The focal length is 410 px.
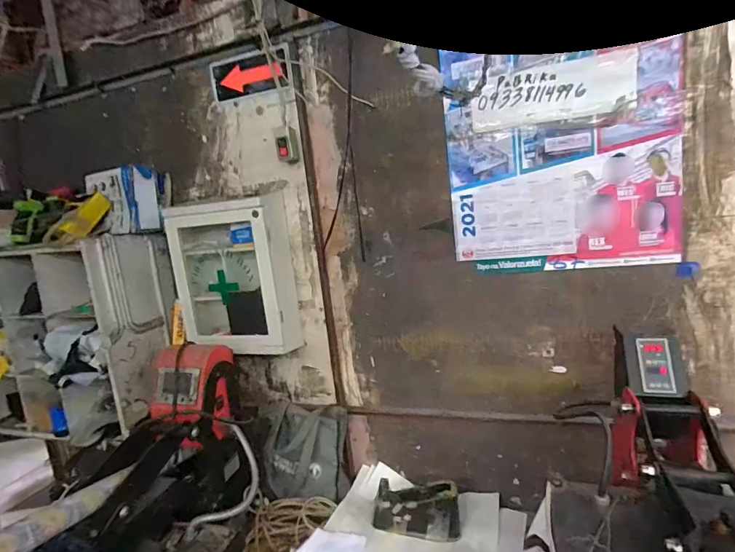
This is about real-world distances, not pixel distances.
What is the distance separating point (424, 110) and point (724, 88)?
578 mm

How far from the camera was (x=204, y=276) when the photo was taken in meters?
1.098

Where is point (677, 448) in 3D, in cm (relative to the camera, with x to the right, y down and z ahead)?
(58.6, 32.6, 77.4)

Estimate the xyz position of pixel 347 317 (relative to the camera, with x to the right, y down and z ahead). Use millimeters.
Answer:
(-54, 112, 1110)

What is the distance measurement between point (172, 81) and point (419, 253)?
81.4 cm

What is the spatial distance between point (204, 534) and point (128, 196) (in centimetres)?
85.2

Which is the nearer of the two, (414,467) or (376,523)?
(376,523)

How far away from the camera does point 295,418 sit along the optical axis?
1.029 metres

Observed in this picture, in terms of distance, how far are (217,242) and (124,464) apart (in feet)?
1.776

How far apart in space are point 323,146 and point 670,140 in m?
0.751

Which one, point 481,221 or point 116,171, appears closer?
point 481,221

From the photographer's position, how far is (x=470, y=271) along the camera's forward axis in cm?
98.5

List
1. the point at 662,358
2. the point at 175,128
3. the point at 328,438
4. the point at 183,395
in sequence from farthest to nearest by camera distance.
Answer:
the point at 175,128
the point at 328,438
the point at 183,395
the point at 662,358

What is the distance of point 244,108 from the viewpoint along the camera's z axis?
1071 mm

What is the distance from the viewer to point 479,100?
0.907m

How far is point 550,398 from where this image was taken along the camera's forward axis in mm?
963

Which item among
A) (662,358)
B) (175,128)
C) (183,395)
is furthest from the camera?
(175,128)

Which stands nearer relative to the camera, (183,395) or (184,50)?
(183,395)

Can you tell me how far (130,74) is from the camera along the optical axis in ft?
3.720

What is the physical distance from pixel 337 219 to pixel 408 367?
42.9cm

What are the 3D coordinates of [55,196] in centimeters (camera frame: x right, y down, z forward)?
(-87.9, -22.5, 115.2)

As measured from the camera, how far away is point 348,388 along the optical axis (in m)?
1.152

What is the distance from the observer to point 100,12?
2.110 metres
